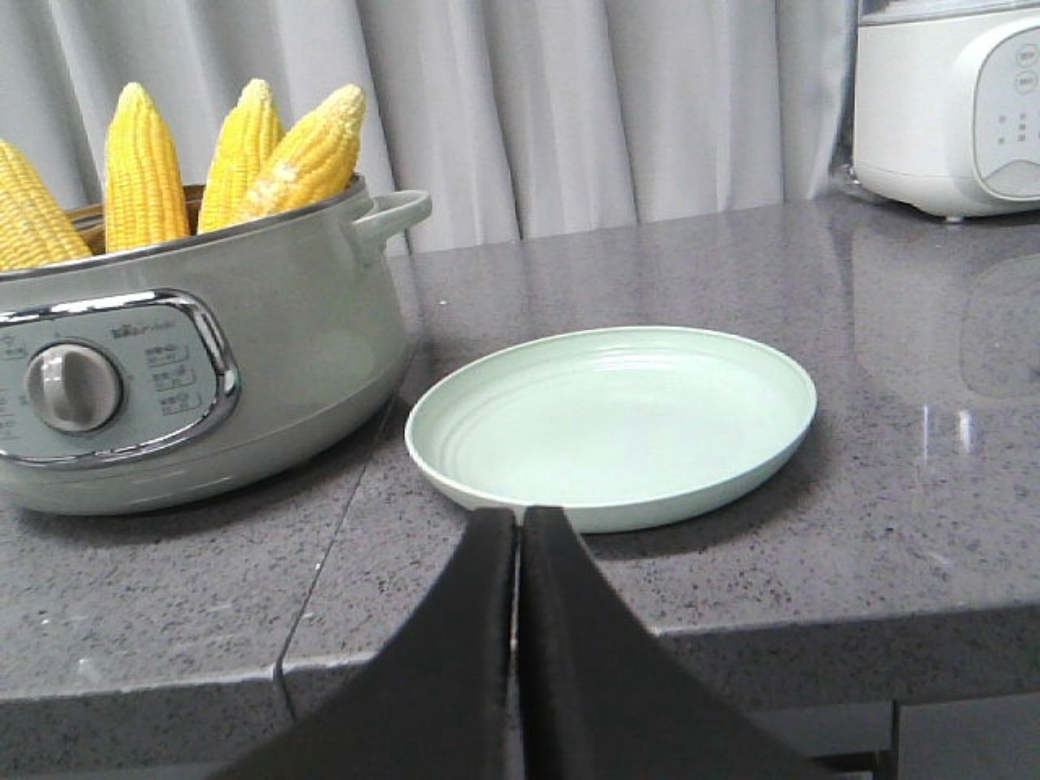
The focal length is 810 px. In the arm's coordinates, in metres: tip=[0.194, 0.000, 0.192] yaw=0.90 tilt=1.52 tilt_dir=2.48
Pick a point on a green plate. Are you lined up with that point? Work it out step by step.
Green plate: at (618, 415)
Spot straight below the gripper: below the image
Offset right in the image ≈ 0.041 m
Offset up in the image ≈ 0.281 m
Image right, in the arm's axes = (cos(yaw), sin(yaw)) = (cos(0.90), sin(0.90)) = (0.622, 0.783)
Image up, in the arm's axes = (-sin(yaw), cos(yaw)) = (-0.783, 0.622)
Move = offset right × image right + offset up × image up = 0.041 × (0.622, 0.783) + 0.281 × (-0.783, 0.622) = (-0.195, 0.207) m
New position = tip + move = (0.194, 0.000) + (-0.195, 0.207) = (-0.001, 0.207) m
Length of the move = √((-0.195)² + 0.207²) = 0.284 m
Lined up (within 0.02 m)? 0.284 ≥ 0.02, so no
